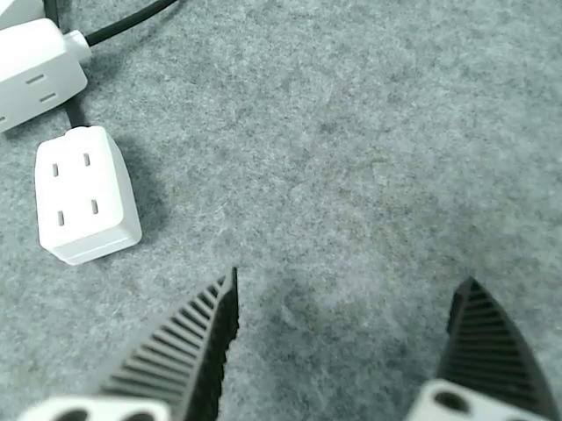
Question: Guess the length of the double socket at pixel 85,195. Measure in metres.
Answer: Around 0.047 metres.

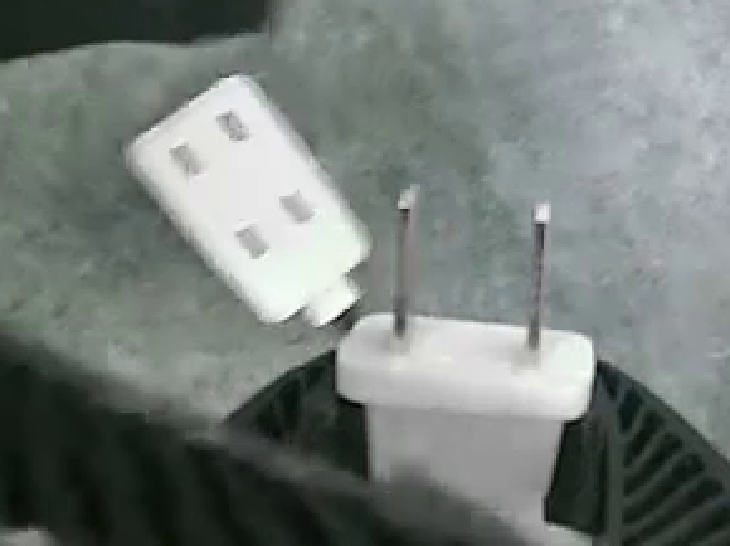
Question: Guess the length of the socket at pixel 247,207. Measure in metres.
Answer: Around 0.060 metres.

